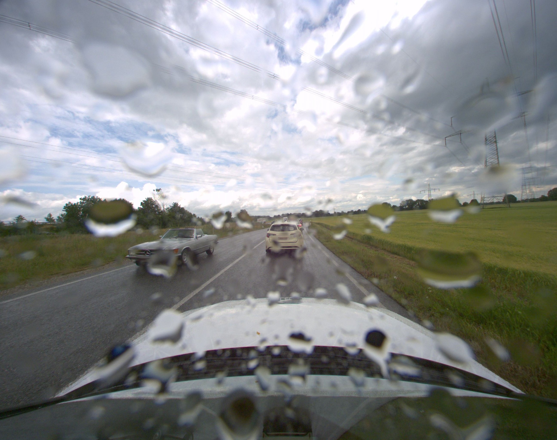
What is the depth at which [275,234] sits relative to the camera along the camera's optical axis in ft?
29.0

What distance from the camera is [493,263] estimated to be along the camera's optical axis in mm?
6513

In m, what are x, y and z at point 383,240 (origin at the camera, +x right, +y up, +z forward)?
(6.77, -1.45, 13.95)

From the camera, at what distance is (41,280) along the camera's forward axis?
6101 mm

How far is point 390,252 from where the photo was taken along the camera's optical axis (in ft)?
40.1

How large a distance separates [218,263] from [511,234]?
20.6 meters

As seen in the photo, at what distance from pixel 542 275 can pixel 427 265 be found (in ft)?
12.6

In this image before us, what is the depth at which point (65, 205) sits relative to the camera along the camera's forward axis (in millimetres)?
58676

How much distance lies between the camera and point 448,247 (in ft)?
35.6

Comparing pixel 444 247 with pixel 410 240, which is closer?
pixel 444 247

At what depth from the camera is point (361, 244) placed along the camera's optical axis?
15.8 meters

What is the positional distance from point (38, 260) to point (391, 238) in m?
19.6

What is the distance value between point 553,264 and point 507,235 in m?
9.79

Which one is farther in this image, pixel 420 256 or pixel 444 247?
pixel 444 247

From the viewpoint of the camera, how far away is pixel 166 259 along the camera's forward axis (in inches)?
283

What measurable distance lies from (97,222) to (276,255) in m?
74.9

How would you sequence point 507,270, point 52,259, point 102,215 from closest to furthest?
point 507,270, point 52,259, point 102,215

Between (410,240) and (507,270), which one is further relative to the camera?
(410,240)

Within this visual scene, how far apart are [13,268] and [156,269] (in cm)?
558

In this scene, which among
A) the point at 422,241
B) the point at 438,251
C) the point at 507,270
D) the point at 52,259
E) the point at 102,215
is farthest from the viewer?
the point at 102,215

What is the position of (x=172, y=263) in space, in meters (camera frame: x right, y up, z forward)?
(-3.90, -1.55, 7.39)

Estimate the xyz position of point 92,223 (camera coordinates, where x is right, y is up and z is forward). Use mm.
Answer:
(-55224, -1224, 60609)

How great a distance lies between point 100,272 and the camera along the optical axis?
260 inches
